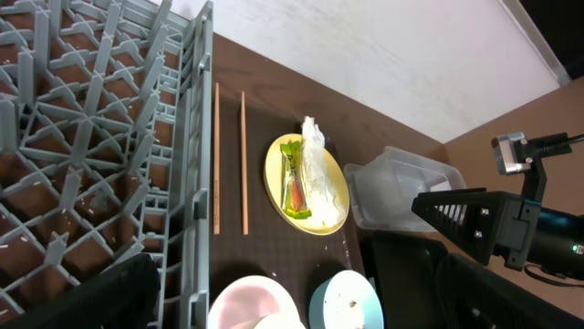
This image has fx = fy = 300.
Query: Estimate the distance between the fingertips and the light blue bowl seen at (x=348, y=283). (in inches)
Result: 15.7 inches.
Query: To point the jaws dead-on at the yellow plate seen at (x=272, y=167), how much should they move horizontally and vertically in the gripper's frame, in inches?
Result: Left 1.4 inches; down 5.7 inches.
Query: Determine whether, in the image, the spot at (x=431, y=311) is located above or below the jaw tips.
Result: Below.
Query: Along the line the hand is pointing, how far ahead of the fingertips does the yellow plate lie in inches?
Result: 14.2 inches.
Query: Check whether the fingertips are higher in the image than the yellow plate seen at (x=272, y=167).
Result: No.
